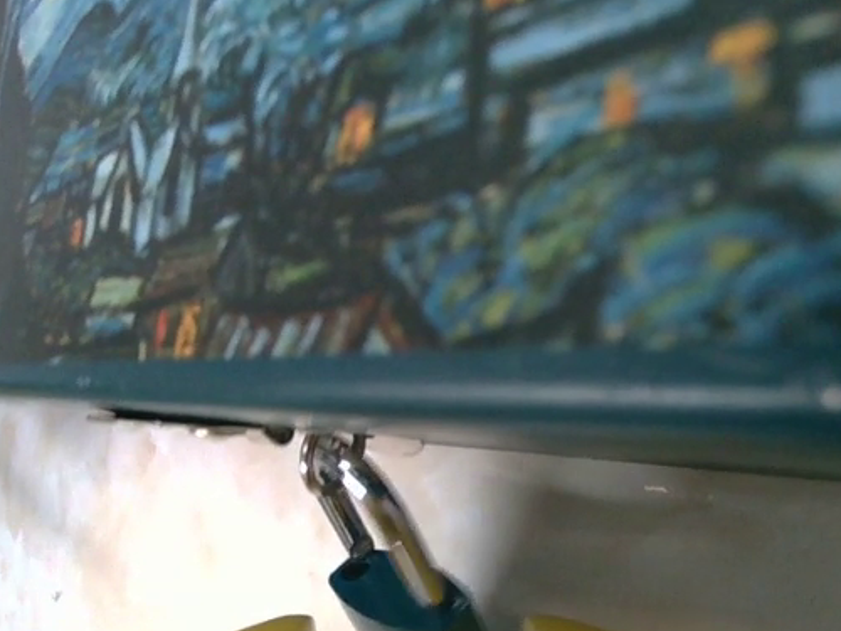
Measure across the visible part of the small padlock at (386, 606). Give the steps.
True size: about 1.4 cm
Edge pixels: (353, 625), (444, 574)
Size in the image = sqrt((444 - 353)^2 + (625 - 574)^2) = 104 px
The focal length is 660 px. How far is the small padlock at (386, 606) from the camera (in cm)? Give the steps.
Depth = focal length * true size / size in the image = 660 * 1.4 / 104 = 8.9 cm
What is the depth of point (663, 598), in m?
0.093
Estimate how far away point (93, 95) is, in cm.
6.6
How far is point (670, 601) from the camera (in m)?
0.092
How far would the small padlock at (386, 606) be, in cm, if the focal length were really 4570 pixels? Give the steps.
Depth = focal length * true size / size in the image = 4570 * 1.4 / 104 = 61.5 cm
